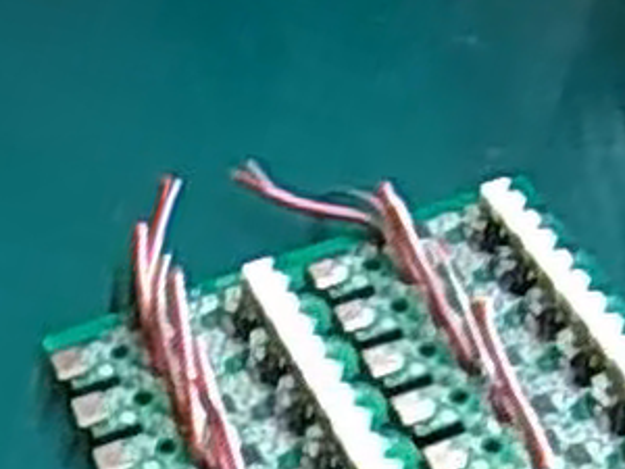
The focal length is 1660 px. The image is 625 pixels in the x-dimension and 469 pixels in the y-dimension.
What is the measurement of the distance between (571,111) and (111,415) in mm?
153

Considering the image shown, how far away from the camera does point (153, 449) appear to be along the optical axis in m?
0.36

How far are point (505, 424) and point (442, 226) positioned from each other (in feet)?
0.21

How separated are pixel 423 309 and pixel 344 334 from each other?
20 mm

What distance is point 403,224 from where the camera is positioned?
400 millimetres

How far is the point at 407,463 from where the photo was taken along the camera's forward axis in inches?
13.76

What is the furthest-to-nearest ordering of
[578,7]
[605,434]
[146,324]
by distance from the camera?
1. [578,7]
2. [146,324]
3. [605,434]

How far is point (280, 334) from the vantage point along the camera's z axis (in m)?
0.38

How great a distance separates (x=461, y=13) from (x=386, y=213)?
0.296 feet

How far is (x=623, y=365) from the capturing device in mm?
360

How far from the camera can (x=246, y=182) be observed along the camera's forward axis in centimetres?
41.8

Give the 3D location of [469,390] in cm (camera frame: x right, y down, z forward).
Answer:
(3.5, 3.4, 36.4)

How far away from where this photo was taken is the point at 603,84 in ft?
1.48

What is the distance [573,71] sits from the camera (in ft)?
1.48

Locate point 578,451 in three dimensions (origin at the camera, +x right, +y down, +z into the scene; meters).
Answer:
(0.056, 0.046, 0.350)

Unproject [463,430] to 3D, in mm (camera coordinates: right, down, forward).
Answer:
(33, 42, 357)

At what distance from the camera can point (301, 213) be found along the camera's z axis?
0.41 m

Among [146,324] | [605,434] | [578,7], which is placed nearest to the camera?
[605,434]

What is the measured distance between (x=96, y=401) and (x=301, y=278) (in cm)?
5.6

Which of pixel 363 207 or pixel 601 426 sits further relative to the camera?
pixel 363 207

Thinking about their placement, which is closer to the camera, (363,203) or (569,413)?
(569,413)

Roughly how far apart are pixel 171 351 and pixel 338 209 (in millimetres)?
58

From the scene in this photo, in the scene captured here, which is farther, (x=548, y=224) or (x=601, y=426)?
(x=548, y=224)
